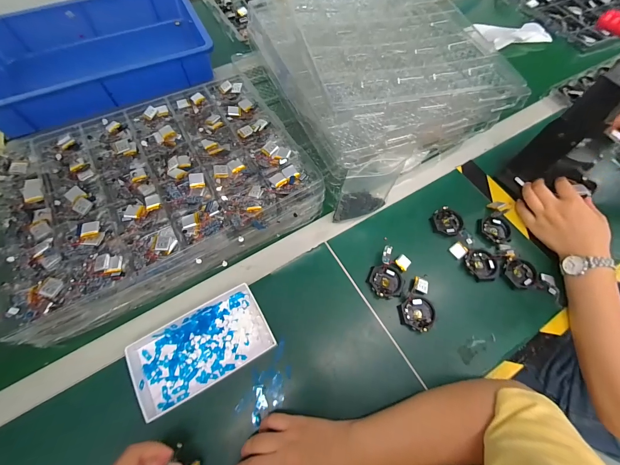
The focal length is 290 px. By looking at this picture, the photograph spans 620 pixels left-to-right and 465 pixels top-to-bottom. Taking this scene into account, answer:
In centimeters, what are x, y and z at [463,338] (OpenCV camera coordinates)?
(22.1, 15.2, 41.5)

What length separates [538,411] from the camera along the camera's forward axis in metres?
0.285

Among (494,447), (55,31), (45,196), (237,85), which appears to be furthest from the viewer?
(55,31)

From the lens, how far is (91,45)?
0.681m

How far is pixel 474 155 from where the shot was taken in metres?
0.551

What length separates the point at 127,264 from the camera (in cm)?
37.4

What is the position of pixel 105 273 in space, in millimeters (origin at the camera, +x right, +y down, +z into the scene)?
(-255, 51, 360)

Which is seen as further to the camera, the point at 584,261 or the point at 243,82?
the point at 243,82

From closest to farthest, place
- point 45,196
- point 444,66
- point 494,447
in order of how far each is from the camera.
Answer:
point 494,447 < point 45,196 < point 444,66

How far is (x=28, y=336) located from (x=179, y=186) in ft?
0.828

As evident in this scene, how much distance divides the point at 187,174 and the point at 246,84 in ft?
0.712

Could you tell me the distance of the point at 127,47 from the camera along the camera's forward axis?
71.7 cm

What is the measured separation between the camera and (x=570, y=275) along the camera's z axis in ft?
1.423

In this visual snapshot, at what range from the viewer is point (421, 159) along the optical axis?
21.47 inches

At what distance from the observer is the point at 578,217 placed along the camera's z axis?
17.04 inches

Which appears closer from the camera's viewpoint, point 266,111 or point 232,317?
point 232,317

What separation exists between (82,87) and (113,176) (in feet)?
0.727

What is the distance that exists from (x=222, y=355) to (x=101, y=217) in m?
0.258

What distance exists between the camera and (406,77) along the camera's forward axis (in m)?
0.460

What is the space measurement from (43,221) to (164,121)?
230mm

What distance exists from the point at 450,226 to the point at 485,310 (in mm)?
140

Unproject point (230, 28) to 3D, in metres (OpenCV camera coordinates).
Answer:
(-0.189, -0.486, 0.686)

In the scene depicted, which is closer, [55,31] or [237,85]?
[237,85]
